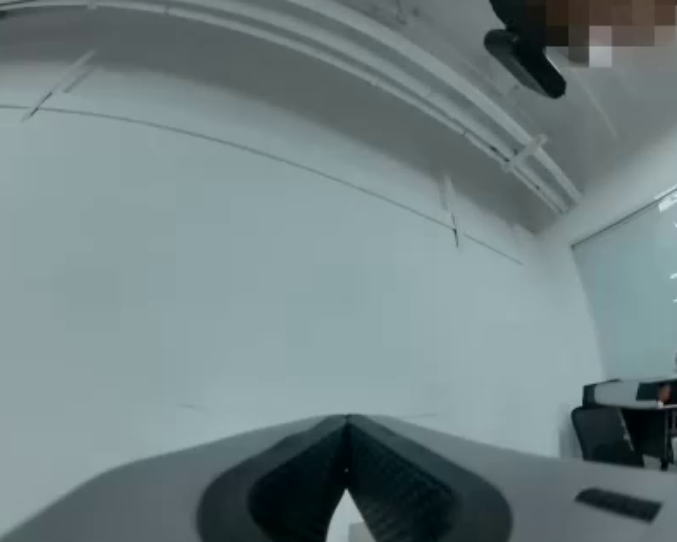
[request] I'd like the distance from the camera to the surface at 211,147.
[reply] 101 centimetres
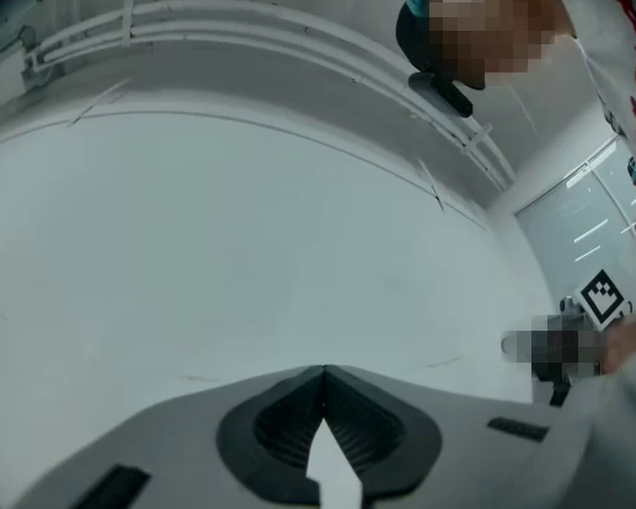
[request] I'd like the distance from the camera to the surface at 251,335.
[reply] 39 centimetres
